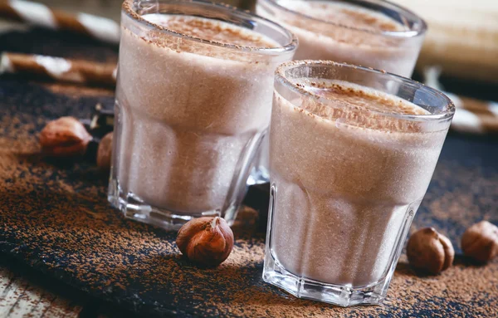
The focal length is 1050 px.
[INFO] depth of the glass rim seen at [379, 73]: 31.1 centimeters
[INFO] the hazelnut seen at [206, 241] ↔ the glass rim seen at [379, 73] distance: 7.1 centimeters
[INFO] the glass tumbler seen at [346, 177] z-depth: 28.7 centimeters
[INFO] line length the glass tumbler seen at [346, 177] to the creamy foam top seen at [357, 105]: 2.0 centimeters
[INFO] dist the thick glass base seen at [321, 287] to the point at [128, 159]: 7.5 centimeters
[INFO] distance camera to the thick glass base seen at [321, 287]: 30.5 centimeters
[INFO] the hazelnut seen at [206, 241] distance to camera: 30.4 centimeters
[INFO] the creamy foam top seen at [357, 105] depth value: 28.7 centimeters
